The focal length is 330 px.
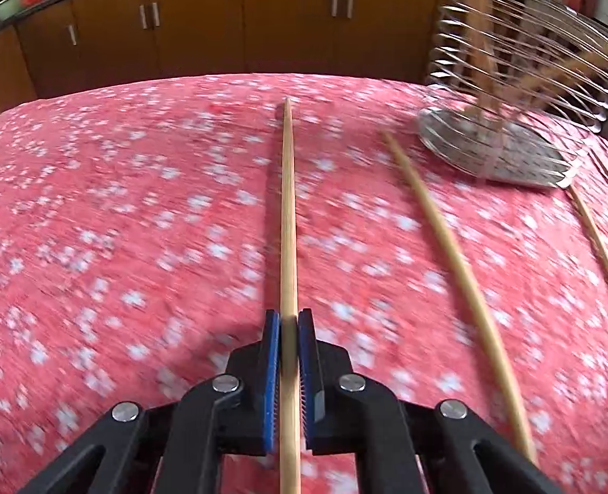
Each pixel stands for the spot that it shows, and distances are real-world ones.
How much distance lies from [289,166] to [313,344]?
0.118 meters

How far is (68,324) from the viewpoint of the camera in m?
0.119

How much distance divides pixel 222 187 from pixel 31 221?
0.432 feet

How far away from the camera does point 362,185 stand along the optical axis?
7.21 inches

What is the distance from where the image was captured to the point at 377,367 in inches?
4.70

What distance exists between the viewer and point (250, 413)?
0.068 m

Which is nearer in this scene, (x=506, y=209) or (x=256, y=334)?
(x=256, y=334)

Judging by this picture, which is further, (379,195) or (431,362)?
(379,195)

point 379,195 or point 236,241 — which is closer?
point 236,241

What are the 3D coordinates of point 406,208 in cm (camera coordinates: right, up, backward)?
(5.7, 2.1, -17.4)

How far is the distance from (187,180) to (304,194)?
6.9 cm

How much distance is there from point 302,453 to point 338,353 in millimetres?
43

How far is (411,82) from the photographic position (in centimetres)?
122.2

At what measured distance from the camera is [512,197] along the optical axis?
7.40 inches

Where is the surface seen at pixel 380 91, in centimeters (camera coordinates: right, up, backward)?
(6.9, 13.8, -26.2)

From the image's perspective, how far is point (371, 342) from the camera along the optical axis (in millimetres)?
126

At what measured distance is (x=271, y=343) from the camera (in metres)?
0.095
